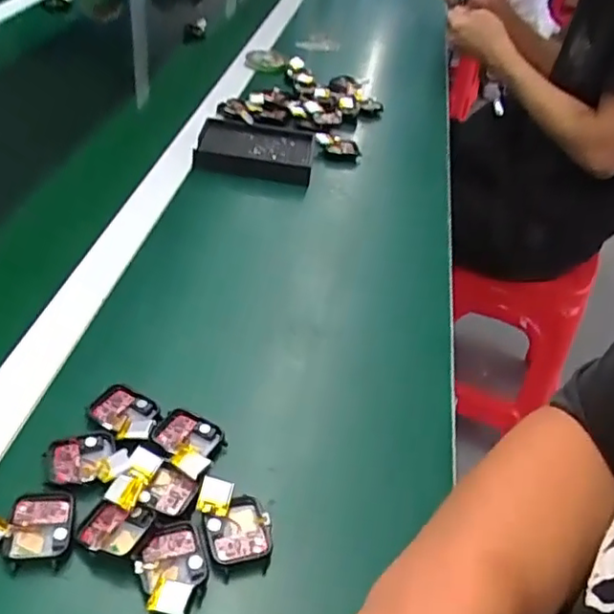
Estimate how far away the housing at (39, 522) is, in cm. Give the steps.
Edge pixels: (8, 525), (73, 525)
Physical span ≈ 3.9 cm
Span in pixels = 73 - 8 = 65 px
Focal length ≈ 620 px
Distance = focal length · physical span / span in pixels = 620 · 3.9 / 65 = 37.2 cm
